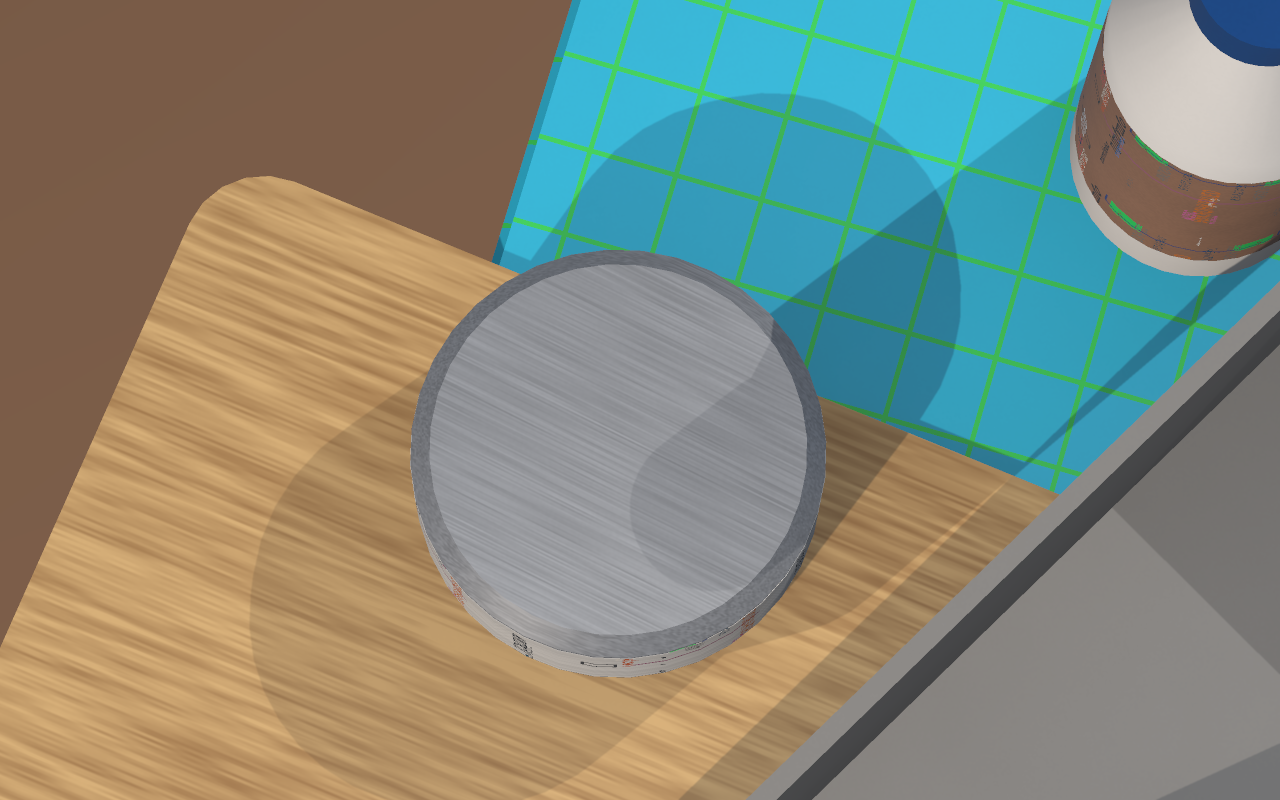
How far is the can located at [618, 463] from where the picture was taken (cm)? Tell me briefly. Estimated at 111.2 cm.
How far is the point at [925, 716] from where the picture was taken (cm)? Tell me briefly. Estimated at 113.4 cm.
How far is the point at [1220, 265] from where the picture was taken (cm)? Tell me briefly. Estimated at 115.0 cm.
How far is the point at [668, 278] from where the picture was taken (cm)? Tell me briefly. Estimated at 112.0 cm.
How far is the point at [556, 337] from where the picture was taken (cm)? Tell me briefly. Estimated at 111.7 cm.
